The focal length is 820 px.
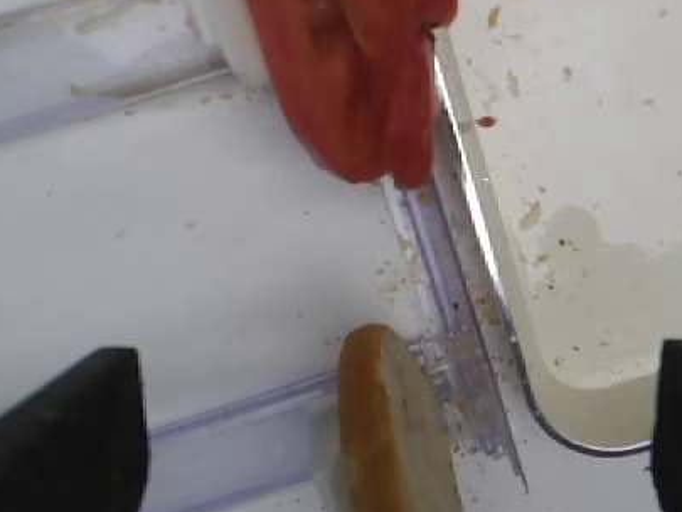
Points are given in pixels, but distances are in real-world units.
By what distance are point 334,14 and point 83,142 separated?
9.2cm

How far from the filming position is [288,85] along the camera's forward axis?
0.193 meters

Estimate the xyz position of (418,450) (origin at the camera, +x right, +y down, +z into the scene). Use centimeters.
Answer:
(2.0, 5.0, 21.3)

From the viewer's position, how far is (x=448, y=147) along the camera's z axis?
0.811 ft

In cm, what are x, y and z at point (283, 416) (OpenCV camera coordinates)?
(-1.9, 5.3, 27.8)

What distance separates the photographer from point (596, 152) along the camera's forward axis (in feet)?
0.824

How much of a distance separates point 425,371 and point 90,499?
0.174 m

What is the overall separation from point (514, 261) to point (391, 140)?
86 millimetres

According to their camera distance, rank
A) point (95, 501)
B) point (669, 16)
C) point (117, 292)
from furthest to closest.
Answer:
point (117, 292), point (669, 16), point (95, 501)

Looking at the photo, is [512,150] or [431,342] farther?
[431,342]

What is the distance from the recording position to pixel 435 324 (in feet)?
0.882

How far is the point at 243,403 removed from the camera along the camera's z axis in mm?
276

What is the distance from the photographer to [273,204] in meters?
0.256

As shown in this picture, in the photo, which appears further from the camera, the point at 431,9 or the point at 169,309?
the point at 169,309

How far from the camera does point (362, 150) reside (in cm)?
21.4

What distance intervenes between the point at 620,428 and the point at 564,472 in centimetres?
3.5

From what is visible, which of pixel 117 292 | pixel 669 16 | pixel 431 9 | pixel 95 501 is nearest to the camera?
pixel 95 501

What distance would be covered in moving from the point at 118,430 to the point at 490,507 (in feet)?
0.678

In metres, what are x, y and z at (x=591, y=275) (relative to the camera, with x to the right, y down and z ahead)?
(0.081, 0.006, 0.263)

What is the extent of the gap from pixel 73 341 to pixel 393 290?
10.2 centimetres

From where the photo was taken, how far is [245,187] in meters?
0.254

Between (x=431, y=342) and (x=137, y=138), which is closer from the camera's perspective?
(x=137, y=138)

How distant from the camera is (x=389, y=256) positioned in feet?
0.859
